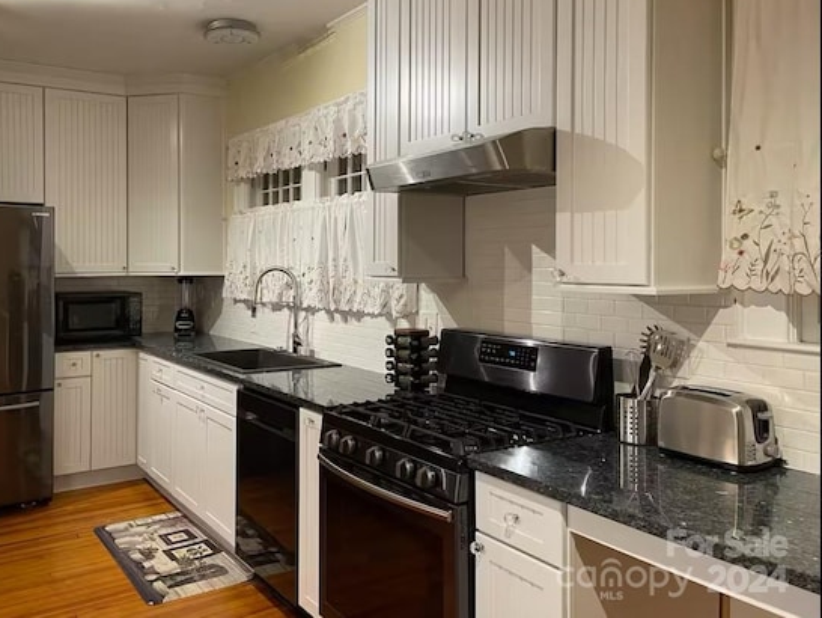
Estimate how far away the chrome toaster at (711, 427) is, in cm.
180.1
